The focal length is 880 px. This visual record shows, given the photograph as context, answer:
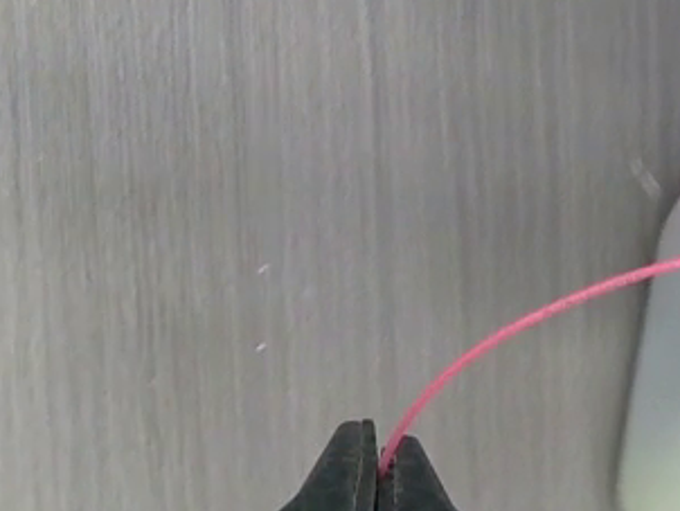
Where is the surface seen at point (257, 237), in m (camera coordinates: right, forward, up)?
(-0.036, 0.396, 0.007)

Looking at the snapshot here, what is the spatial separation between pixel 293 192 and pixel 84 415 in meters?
0.13

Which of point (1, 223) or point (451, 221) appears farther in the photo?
point (451, 221)

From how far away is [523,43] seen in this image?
1.415 feet

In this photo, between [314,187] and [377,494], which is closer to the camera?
[377,494]

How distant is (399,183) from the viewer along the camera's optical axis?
0.41m

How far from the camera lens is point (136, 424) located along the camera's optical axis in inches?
14.97

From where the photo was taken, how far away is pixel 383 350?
409 mm

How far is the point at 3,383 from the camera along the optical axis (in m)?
0.37

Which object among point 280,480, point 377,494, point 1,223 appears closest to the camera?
point 377,494

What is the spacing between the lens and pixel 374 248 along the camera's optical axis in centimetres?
41.0

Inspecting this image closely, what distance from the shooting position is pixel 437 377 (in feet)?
1.36

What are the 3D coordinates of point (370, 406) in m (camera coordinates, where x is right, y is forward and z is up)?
(0.014, 0.407, -0.070)

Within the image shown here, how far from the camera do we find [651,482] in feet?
1.29

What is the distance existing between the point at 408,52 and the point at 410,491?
333 millimetres

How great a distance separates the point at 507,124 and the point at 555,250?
0.216ft

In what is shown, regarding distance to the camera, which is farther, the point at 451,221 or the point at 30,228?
the point at 451,221

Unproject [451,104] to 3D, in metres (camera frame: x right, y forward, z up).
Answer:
(0.053, 0.421, 0.070)

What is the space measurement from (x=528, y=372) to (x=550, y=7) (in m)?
0.18

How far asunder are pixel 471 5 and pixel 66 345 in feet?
0.79

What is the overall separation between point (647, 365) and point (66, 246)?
27.3 cm

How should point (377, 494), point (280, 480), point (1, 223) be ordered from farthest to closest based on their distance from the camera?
point (280, 480), point (1, 223), point (377, 494)

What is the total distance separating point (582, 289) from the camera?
43.7cm
